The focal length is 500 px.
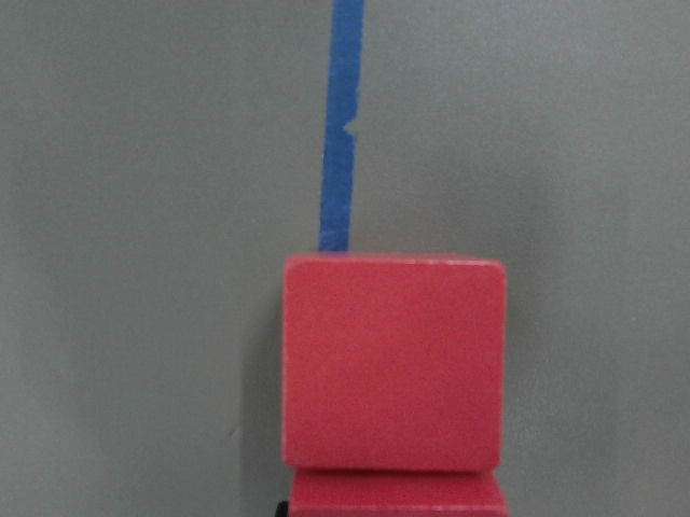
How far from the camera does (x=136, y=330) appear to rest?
164mm

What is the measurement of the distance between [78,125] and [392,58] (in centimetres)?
10.4

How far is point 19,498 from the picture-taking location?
168 millimetres

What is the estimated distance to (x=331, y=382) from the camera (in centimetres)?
11.5

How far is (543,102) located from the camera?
15.9 cm

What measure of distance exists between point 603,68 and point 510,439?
0.12 m

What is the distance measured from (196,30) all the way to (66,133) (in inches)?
2.11

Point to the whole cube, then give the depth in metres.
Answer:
(392,362), 0.115 metres

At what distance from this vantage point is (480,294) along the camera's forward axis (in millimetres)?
115

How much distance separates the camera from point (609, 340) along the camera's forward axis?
16.3 cm

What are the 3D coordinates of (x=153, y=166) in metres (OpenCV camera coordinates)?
(-0.062, -0.029, 0.161)

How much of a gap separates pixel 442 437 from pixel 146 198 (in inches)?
4.57

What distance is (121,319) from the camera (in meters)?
0.16

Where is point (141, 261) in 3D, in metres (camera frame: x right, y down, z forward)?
(-0.067, 0.001, 0.163)

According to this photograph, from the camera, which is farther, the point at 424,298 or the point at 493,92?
the point at 493,92

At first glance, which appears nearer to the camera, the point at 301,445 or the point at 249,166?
the point at 301,445

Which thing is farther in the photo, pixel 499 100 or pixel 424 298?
pixel 499 100

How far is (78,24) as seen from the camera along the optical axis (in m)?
0.16
